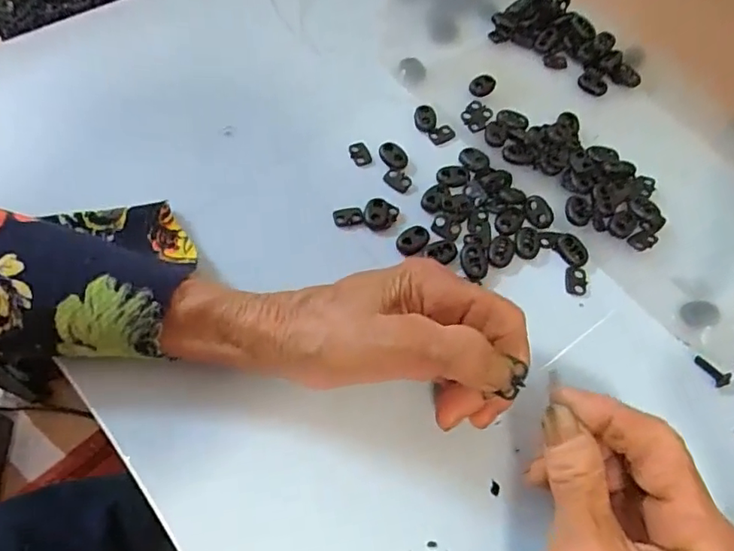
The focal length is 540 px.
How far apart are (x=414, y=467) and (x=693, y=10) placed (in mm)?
595

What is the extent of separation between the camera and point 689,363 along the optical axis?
30.2cm

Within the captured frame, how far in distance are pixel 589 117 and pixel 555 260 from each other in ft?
0.417

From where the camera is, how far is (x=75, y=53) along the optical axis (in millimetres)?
421

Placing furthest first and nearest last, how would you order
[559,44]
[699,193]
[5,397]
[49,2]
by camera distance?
1. [5,397]
2. [49,2]
3. [559,44]
4. [699,193]

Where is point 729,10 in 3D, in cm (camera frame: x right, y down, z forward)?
(39.0, -28.5, 58.6)

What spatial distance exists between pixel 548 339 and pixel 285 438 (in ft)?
0.506

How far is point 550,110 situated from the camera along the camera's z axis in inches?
15.23

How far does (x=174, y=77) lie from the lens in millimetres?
440

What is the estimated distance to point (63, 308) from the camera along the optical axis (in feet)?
0.820

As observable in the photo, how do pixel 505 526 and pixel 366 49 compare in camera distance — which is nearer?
pixel 505 526

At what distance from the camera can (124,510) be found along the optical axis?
1.258 ft

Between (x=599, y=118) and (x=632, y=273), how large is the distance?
0.429 feet

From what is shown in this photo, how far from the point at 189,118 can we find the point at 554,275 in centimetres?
33.8

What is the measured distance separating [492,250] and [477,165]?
0.064 m

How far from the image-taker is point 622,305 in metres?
0.319

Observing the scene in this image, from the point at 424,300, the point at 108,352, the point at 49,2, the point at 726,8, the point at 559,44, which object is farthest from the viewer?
the point at 726,8

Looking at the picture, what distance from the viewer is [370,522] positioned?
0.260m

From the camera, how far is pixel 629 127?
388 mm

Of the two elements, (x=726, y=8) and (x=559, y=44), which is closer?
(x=559, y=44)

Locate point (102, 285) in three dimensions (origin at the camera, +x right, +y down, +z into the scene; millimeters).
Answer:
(-123, 5, 253)

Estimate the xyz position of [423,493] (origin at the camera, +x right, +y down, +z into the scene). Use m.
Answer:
(0.028, 0.106, 0.264)

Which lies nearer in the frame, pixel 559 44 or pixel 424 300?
pixel 424 300
